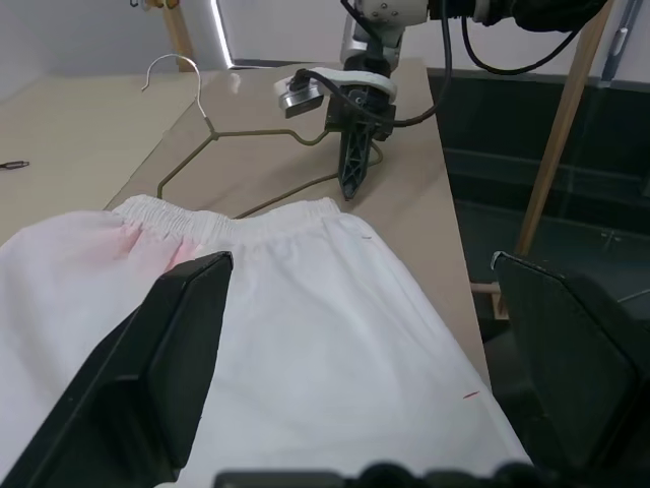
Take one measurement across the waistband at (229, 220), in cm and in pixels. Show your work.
True span ≈ 20.0 cm
Edge pixels: (124, 218), (317, 222)
Span in pixels = √((317 − 124)² + (222 − 218)²) = 193 px
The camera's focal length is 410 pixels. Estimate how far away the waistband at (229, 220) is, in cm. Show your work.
Distance = focal length × true span / span in pixels = 410 × 20.0 / 193 = 42.5 cm
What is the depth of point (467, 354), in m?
0.28
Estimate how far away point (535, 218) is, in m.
0.89
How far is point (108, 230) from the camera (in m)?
0.40
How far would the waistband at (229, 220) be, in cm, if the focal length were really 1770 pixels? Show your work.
Distance = focal length × true span / span in pixels = 1770 × 20.0 / 193 = 183.4 cm
